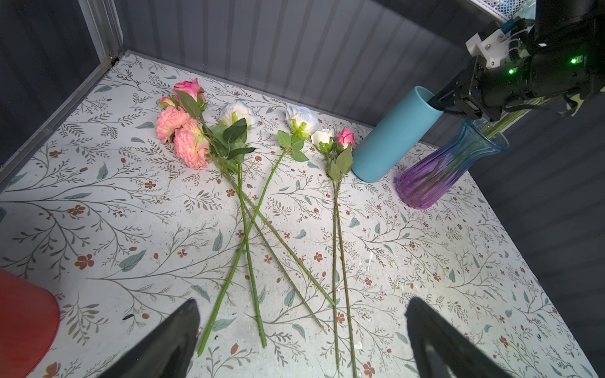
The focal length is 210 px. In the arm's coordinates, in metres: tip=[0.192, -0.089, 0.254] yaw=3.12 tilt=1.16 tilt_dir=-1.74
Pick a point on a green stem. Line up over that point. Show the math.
Green stem: at (253, 281)
Spot straight below the gripper: (239, 350)
Offset right in the picture ≈ 0.005 m
Offset up in the picture ≈ 0.078 m
Picture right, in the arm's axes = (cos(yaw), sin(yaw)) = (cos(3.12), sin(3.12)) = (-1.000, 0.022)
Picture up, in the arm's axes = (-sin(yaw), cos(yaw)) = (-0.022, -1.000)
Move = offset right * picture right + offset up * picture up = 0.005 * (-1.000, 0.022) + 0.078 * (-0.022, -1.000) = (-0.007, -0.078) m
Target = tip + move = (0.192, -0.089) + (-0.007, -0.078) = (0.185, -0.167) m
Distance to move = sqrt((-0.007)^2 + (-0.078)^2) = 0.078 m
Lined up before moving (within 0.02 m)? 0.078 >= 0.02, so no
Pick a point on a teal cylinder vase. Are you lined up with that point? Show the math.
Teal cylinder vase: at (406, 123)
Spot straight below the gripper: (239, 350)
Offset right in the picture ≈ 0.257 m
Offset up in the picture ≈ 0.349 m
Picture right, in the arm's axes = (cos(yaw), sin(yaw)) = (cos(3.12), sin(3.12)) = (-1.000, 0.022)
Picture up, in the arm's axes = (-sin(yaw), cos(yaw)) = (-0.022, -1.000)
Move = offset right * picture right + offset up * picture up = 0.257 * (-1.000, 0.022) + 0.349 * (-0.022, -1.000) = (-0.265, -0.343) m
Target = tip + move = (0.192, -0.089) + (-0.265, -0.343) = (-0.073, -0.432) m
Distance to move = sqrt((-0.265)^2 + (-0.343)^2) = 0.433 m
Lined up (within 0.02 m)? 0.433 >= 0.02, so no
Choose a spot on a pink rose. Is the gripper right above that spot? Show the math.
Pink rose: at (171, 118)
Spot straight below the gripper: (239, 350)
Offset right in the picture ≈ -0.179 m
Offset up in the picture ≈ 0.309 m
Picture right, in the arm's axes = (cos(yaw), sin(yaw)) = (cos(3.12), sin(3.12)) = (-1.000, 0.022)
Picture up, in the arm's axes = (-sin(yaw), cos(yaw)) = (-0.022, -1.000)
Move = offset right * picture right + offset up * picture up = -0.179 * (-1.000, 0.022) + 0.309 * (-0.022, -1.000) = (0.172, -0.313) m
Target = tip + move = (0.192, -0.089) + (0.172, -0.313) = (0.364, -0.402) m
Distance to move = sqrt(0.172^2 + (-0.313)^2) = 0.357 m
Lined up (within 0.02 m)? 0.357 >= 0.02, so no
